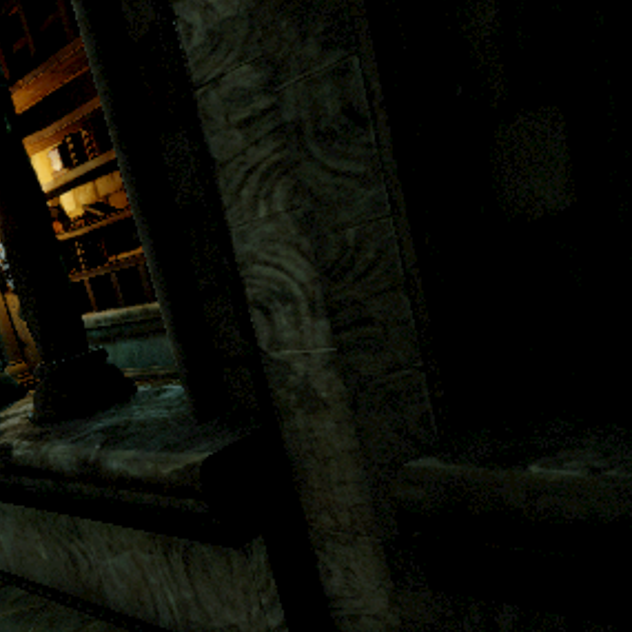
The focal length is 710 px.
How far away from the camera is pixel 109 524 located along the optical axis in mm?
2351

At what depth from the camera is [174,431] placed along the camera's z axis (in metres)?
2.05

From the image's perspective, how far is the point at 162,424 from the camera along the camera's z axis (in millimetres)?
2171

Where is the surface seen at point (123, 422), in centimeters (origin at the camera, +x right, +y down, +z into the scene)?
(-66, 37, 234)

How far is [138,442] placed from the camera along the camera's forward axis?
6.64ft

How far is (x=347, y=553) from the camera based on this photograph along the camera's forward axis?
1.81 meters

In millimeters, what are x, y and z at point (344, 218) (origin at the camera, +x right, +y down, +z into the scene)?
(54, -200, 1556)

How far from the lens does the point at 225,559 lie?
1975 mm

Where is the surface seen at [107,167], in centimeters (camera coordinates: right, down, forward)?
(-232, -159, 783)

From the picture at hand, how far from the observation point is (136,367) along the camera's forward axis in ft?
27.0

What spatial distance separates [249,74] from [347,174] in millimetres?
334

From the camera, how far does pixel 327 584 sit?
1886mm

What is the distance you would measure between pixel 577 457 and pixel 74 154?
7.70m

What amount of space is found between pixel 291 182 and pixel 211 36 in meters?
0.38

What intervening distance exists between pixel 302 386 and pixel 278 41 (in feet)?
2.56

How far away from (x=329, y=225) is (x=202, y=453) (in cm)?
65

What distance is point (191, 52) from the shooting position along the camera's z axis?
1703 mm
